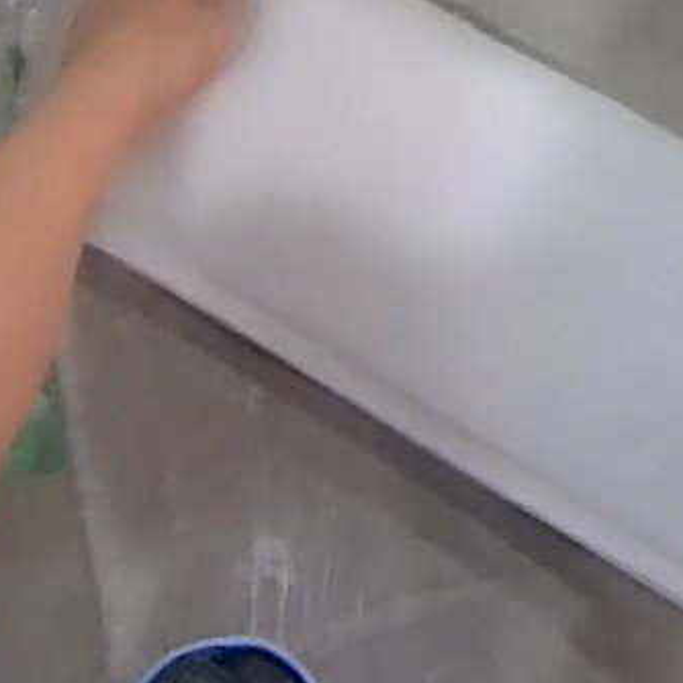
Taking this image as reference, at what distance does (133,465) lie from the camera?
0.757 metres

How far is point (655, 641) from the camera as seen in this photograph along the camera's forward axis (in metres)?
0.720

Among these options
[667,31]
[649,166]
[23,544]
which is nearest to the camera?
[649,166]

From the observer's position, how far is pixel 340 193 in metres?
0.741

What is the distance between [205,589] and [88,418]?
4.45 inches

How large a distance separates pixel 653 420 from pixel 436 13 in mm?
254

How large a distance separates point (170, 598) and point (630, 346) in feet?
0.920

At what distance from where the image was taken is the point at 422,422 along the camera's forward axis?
2.390 ft

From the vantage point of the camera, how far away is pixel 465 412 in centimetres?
72.5

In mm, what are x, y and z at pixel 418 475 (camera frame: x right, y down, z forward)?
(43, 74, 759)

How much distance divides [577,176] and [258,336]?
0.194 metres

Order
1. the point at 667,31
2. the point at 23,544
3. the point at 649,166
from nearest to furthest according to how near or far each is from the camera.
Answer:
the point at 649,166 < the point at 667,31 < the point at 23,544

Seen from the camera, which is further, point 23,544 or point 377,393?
point 23,544

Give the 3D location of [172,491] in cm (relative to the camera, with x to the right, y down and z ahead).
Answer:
(-9.2, 8.2, 75.7)

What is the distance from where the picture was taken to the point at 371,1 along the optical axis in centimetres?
74.0

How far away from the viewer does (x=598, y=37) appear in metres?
0.795

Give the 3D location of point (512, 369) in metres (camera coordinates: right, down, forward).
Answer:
(0.092, 0.015, 0.723)

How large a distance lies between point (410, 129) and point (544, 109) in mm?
76

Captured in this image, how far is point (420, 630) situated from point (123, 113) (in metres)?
0.325

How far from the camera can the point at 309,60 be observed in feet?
2.425

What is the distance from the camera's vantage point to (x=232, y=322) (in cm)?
73.9

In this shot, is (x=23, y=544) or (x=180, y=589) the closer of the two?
(x=180, y=589)
